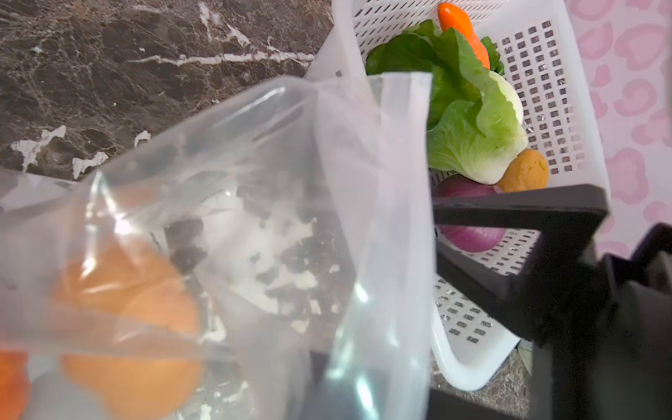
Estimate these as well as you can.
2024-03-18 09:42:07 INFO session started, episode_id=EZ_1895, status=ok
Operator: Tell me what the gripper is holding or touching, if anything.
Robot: The gripper appears to be holding the edge of a clear plastic bag.
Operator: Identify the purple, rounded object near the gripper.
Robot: It looks like a red onion.
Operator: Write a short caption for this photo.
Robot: Robot gripper at work over a kitchen counter
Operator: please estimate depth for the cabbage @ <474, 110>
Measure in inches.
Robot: 11.4 inches.
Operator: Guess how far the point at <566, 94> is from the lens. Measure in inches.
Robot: 17.0 inches.
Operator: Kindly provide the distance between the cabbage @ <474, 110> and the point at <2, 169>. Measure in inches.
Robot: 12.1 inches.
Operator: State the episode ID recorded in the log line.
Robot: The episode ID is EZ_1895.
